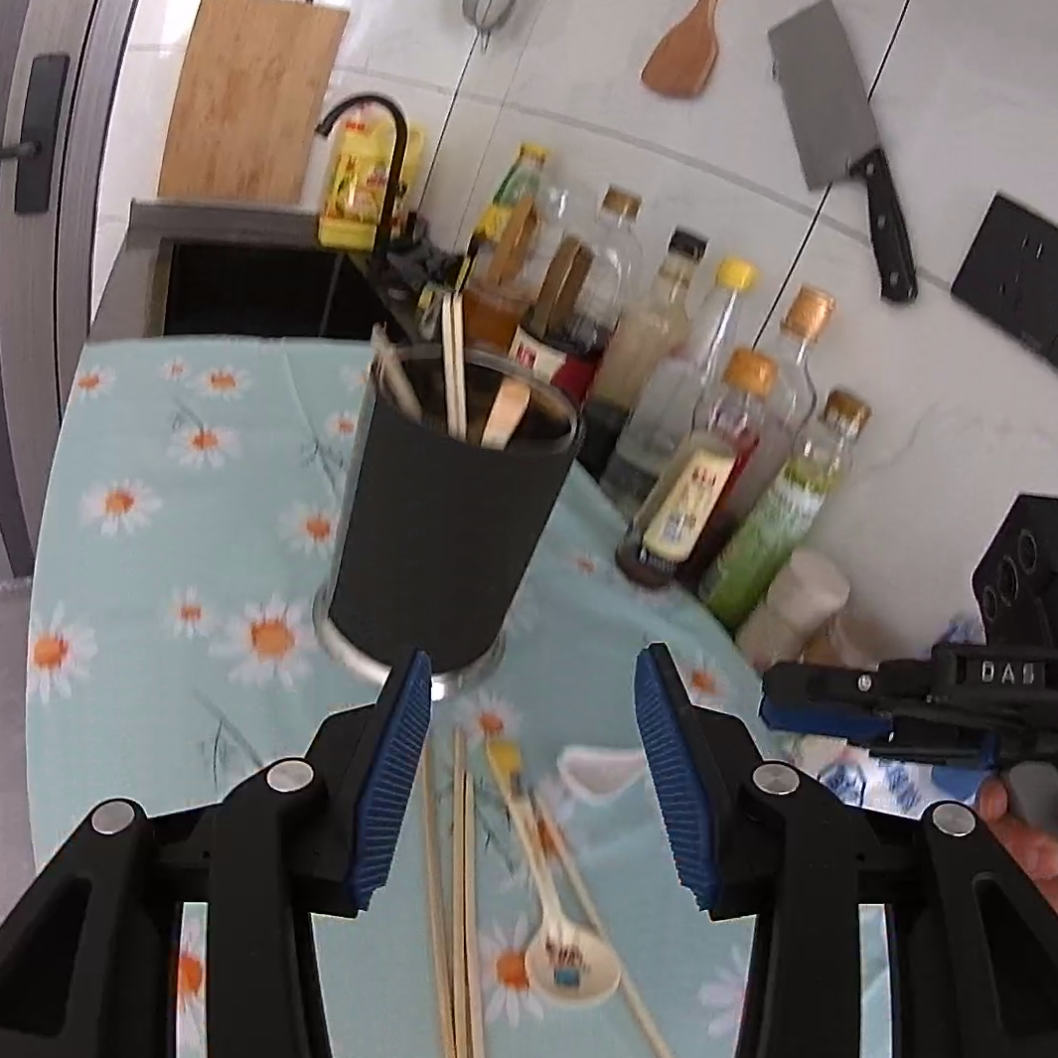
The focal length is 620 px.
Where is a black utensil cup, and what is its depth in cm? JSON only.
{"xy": [442, 520], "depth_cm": 27.0}
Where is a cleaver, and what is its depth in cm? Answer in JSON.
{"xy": [818, 71], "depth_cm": 38.3}
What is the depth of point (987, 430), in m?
0.339
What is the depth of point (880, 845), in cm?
6.6
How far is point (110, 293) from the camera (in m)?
0.589
